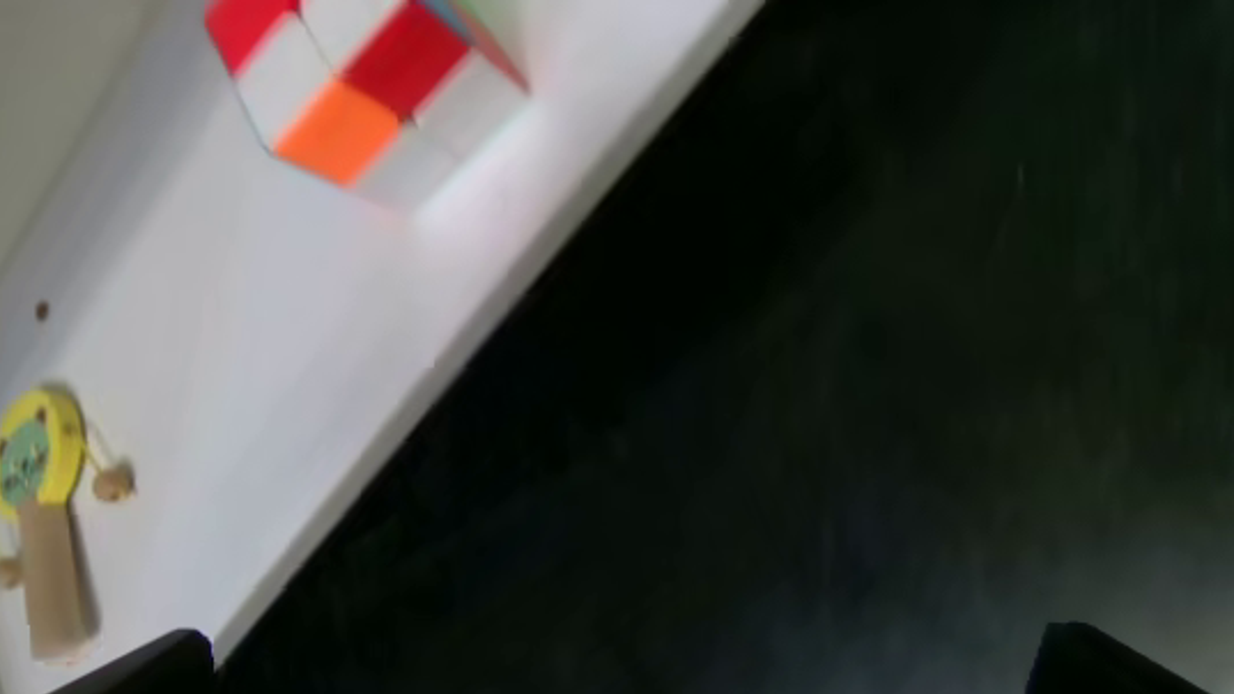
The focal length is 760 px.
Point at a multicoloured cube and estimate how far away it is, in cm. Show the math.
Location: (380, 81)
Endpoints: (247, 104), (520, 104)
Size in pixels = 520 − 247 = 273 px
Physical size ≈ 6.9 cm
Depth = focal length × physical size / size in pixels = 760 × 6.9 / 273 = 19.2 cm
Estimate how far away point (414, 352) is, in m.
0.218
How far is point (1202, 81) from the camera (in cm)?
21.2
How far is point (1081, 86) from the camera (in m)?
0.225
